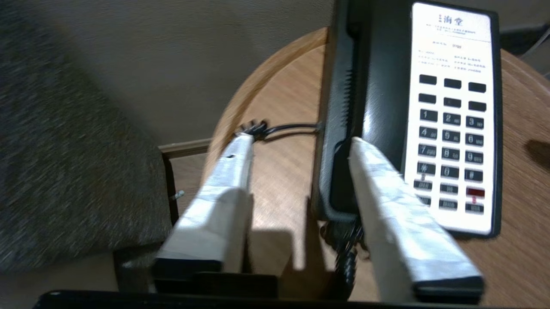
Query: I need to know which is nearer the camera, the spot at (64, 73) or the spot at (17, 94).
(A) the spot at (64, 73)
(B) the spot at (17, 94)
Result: (B) the spot at (17, 94)
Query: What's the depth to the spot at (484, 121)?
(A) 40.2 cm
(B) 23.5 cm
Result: (B) 23.5 cm
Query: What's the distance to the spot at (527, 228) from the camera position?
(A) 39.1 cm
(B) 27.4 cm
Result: (B) 27.4 cm
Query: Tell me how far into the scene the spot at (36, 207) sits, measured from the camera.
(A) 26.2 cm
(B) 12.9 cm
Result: (A) 26.2 cm
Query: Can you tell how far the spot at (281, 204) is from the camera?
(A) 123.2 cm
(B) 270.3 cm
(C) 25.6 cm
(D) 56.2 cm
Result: (C) 25.6 cm
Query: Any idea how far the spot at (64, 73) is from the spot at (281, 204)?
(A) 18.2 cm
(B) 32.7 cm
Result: (B) 32.7 cm
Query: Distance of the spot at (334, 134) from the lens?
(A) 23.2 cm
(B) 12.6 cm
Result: (A) 23.2 cm
